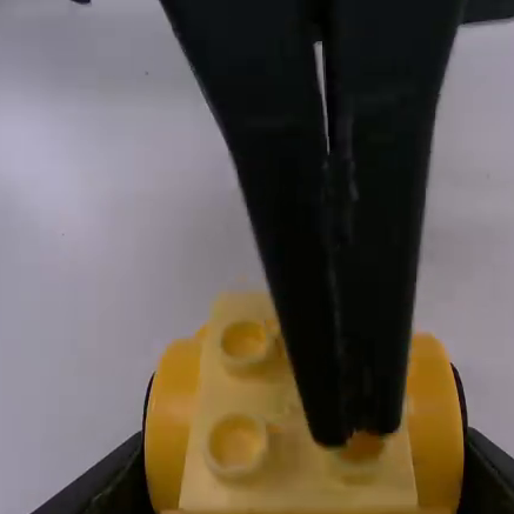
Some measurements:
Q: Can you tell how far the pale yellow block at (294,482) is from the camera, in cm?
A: 5.9
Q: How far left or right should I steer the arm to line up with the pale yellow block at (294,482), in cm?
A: left by 0.2
